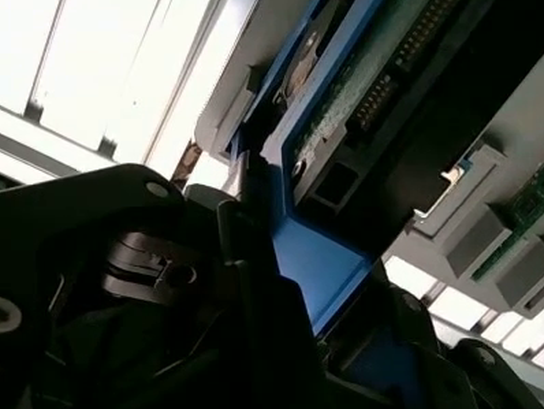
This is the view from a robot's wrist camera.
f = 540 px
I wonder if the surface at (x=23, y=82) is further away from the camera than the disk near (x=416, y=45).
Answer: Yes
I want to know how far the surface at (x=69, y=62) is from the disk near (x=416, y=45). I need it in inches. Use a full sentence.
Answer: Going straight from the surface at (x=69, y=62) to the disk near (x=416, y=45) covers 7.7 in.
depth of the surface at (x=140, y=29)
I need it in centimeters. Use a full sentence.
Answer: Along the camera's viewing axis, the surface at (x=140, y=29) is 25.3 cm out.
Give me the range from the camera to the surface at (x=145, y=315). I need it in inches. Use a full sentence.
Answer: In camera coordinates, the surface at (x=145, y=315) has a depth of 4.1 in.
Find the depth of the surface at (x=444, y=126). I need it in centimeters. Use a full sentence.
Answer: The surface at (x=444, y=126) sits 11.2 cm from the camera.
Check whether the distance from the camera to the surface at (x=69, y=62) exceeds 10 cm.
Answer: Yes
